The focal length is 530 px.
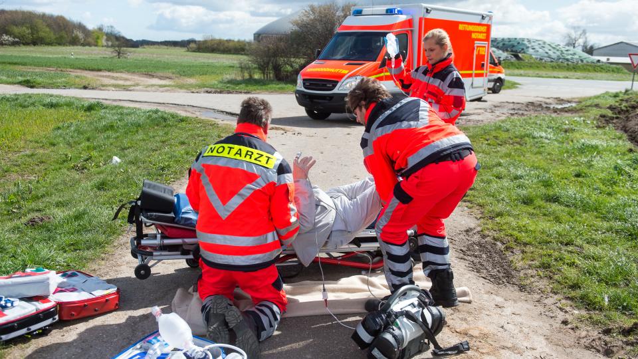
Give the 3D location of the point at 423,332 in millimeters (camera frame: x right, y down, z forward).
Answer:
(708, 1039, 3615)

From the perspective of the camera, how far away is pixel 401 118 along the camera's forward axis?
13.0 feet

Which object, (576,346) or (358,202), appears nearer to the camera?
(576,346)

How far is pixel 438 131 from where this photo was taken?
399 cm

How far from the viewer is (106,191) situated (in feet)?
24.4

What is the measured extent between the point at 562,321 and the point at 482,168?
486cm

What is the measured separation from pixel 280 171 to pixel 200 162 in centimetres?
61

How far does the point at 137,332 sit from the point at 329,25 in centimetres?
2455

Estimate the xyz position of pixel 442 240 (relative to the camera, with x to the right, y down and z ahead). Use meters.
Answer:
(1.02, 0.50, 4.39)

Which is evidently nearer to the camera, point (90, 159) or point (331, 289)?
point (331, 289)

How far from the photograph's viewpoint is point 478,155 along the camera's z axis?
9.89 meters

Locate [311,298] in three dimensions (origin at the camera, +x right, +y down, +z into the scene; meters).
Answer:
(-0.06, 1.00, 4.44)

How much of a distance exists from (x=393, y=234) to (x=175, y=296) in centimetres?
190

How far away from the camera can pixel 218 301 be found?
3.77 meters

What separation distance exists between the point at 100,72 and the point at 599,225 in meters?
30.8

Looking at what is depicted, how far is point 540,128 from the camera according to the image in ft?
39.5

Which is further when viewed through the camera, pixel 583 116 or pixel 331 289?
pixel 583 116

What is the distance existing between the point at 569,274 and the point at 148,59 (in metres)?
52.6

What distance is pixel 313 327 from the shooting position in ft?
13.6

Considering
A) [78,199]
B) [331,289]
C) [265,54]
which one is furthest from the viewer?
[265,54]

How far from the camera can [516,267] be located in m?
5.37

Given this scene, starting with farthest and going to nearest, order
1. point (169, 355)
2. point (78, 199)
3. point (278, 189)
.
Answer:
1. point (78, 199)
2. point (278, 189)
3. point (169, 355)

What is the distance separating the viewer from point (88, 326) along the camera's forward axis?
404cm
